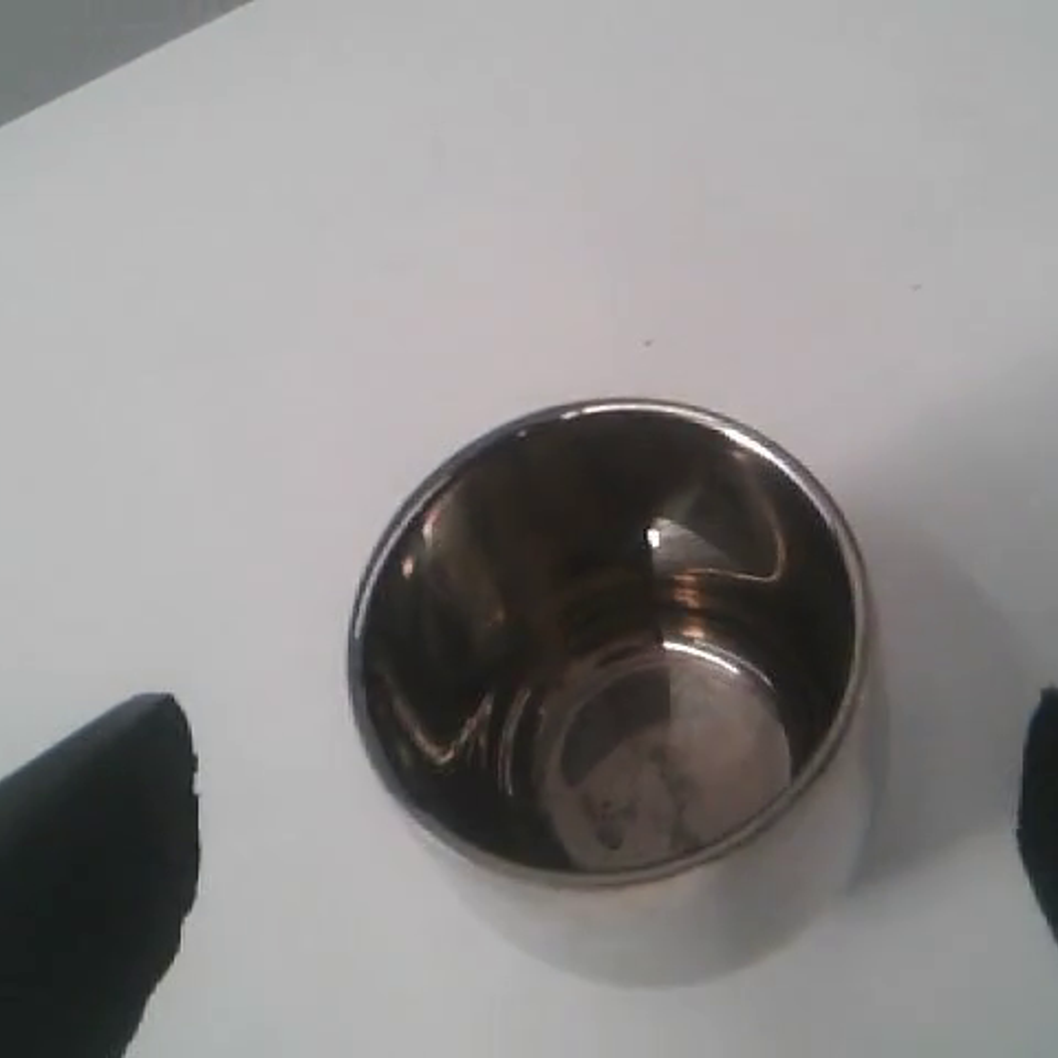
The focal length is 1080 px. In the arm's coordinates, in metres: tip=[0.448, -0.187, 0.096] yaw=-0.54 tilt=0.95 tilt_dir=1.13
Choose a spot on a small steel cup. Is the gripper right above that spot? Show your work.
Small steel cup: pixel (611, 633)
Going straight down, the gripper lands at: (675, 931)
Offset right in the image: about -0.007 m
Offset up in the image: about 0.047 m
Image right, in the arm's axes = (cos(yaw), sin(yaw)) = (cos(-0.54), sin(-0.54)) = (0.858, -0.514)
Image up, in the arm's axes = (-sin(yaw), cos(yaw)) = (0.514, 0.858)
Move = offset right * image right + offset up * image up = -0.007 * (0.858, -0.514) + 0.047 * (0.514, 0.858) = (0.018, 0.044) m
Target = tip + move = (0.448, -0.187) + (0.018, 0.044) = (0.466, -0.143) m
Length of the move = sqrt(0.018^2 + 0.044^2) = 0.048 m
Lined up (within 0.02 m)? 0.048 >= 0.02, so no
